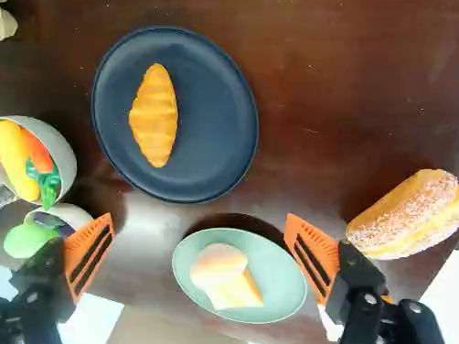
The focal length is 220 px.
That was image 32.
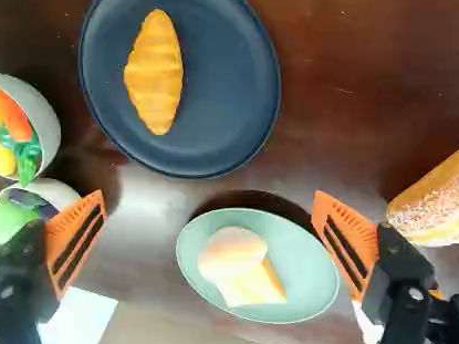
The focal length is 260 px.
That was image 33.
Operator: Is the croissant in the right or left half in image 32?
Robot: left
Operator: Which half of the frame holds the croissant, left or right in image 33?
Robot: left
